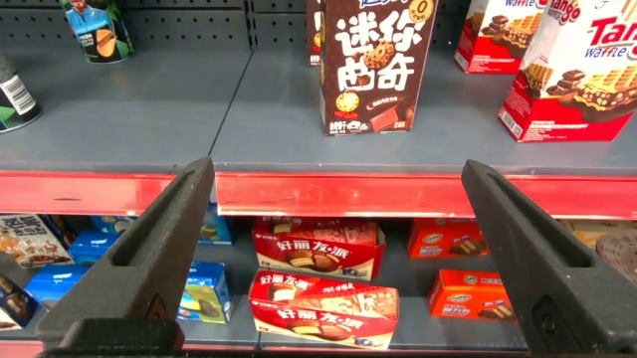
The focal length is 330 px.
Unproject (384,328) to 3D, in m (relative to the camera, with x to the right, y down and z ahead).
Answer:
(0.106, 0.237, 0.504)

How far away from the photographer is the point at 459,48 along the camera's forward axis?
1.449 ft

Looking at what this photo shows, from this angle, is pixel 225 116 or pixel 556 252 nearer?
pixel 556 252

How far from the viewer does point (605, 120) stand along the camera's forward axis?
0.979 ft

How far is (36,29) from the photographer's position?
49.5 cm

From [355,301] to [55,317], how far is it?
488 mm

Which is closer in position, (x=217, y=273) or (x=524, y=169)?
(x=524, y=169)

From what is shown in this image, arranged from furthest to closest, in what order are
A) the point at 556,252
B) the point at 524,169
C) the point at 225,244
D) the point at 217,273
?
the point at 225,244, the point at 217,273, the point at 524,169, the point at 556,252

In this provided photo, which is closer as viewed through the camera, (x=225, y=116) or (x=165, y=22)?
(x=225, y=116)

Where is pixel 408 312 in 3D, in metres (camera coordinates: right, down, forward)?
(0.168, 0.248, 0.591)

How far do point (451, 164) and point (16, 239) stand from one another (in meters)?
0.758

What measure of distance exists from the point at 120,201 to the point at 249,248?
402 mm

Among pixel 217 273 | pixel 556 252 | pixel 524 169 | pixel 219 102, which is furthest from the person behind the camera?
pixel 217 273

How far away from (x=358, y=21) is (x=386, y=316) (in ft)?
1.374

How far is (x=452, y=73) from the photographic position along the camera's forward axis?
16.85 inches

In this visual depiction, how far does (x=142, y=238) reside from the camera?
0.082 m

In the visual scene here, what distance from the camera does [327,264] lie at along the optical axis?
0.620 m

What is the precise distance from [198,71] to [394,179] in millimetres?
320

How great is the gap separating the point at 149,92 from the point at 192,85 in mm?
52

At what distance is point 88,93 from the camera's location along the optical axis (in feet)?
1.291

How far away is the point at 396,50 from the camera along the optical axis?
0.890ft

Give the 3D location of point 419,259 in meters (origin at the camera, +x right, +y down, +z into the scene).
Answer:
(0.210, 0.166, 0.663)

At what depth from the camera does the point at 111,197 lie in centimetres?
29.5
